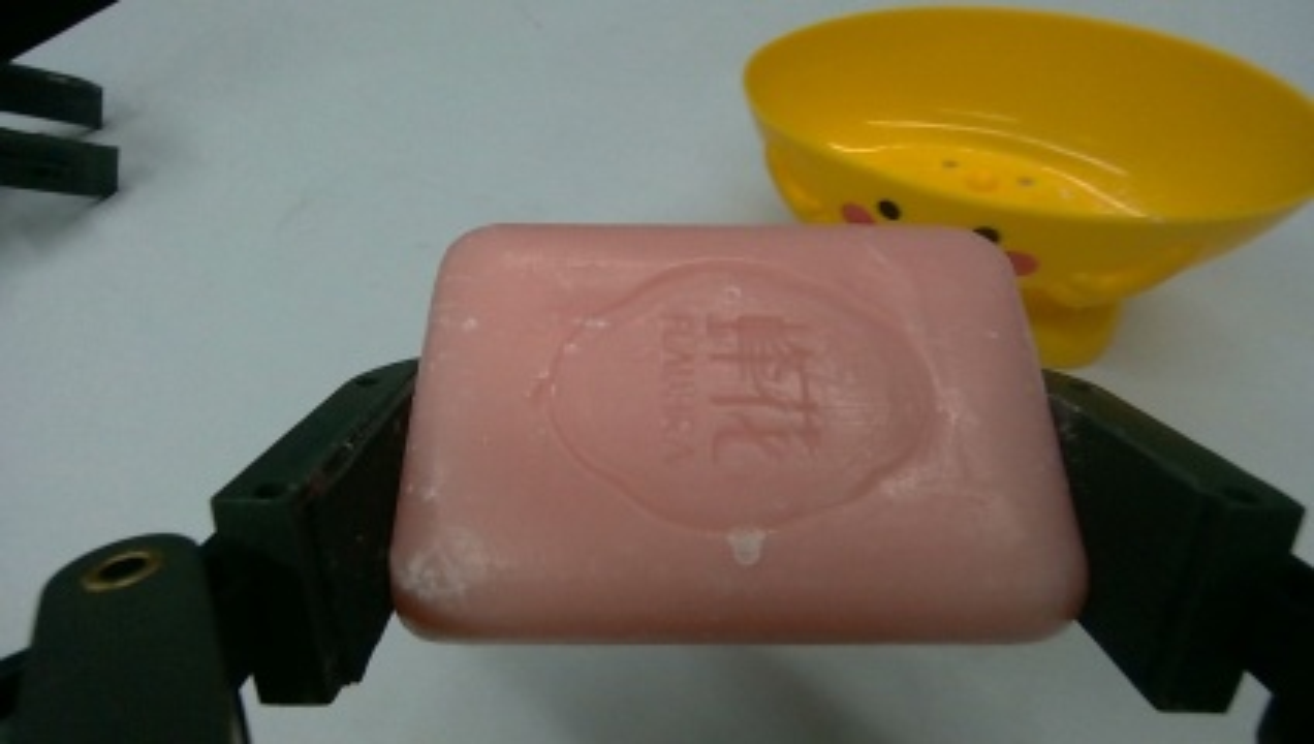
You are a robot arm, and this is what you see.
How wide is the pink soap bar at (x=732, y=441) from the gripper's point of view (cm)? 5.0 cm
